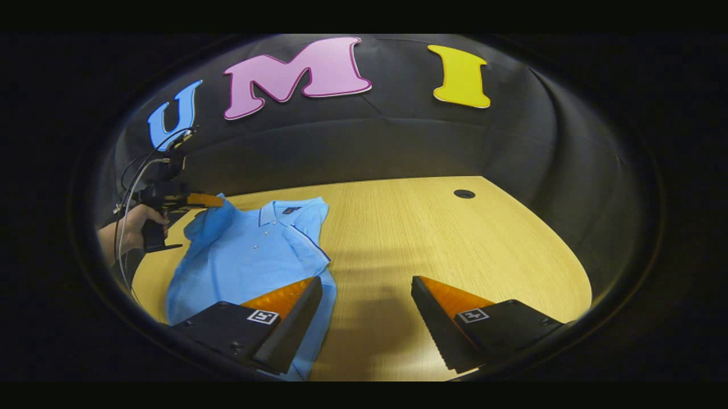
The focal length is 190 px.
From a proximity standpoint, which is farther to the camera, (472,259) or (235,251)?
(235,251)

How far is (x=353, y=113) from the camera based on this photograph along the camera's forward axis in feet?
1.262

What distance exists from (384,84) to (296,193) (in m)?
0.429

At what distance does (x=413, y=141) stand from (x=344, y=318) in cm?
47.7

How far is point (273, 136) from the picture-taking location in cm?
40.8

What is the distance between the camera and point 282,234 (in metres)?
0.342

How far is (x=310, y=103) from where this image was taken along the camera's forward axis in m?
0.350

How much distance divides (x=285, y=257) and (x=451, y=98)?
1.807 ft

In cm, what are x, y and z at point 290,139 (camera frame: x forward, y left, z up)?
(42.5, 20.0, 21.1)

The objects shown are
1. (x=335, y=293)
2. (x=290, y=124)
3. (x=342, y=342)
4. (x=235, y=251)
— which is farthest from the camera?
(x=290, y=124)

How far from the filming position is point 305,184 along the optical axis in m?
0.551

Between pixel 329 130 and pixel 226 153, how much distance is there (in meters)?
0.342

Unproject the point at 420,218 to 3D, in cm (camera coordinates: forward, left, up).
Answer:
(36.2, -11.5, -2.2)

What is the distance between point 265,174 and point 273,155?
0.296ft

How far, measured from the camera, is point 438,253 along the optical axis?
0.875 ft

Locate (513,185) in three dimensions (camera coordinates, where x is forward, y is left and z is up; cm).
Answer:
(49.8, -54.3, 9.8)

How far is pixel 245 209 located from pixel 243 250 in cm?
23.1

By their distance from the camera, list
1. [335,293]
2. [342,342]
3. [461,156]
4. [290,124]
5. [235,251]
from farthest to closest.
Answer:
[461,156] > [290,124] > [235,251] > [335,293] > [342,342]

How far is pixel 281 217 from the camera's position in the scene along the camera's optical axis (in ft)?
1.337

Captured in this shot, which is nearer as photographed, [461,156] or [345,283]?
[345,283]

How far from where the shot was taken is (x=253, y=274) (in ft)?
0.799

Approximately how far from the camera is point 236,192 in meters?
0.558

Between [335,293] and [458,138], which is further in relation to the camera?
[458,138]
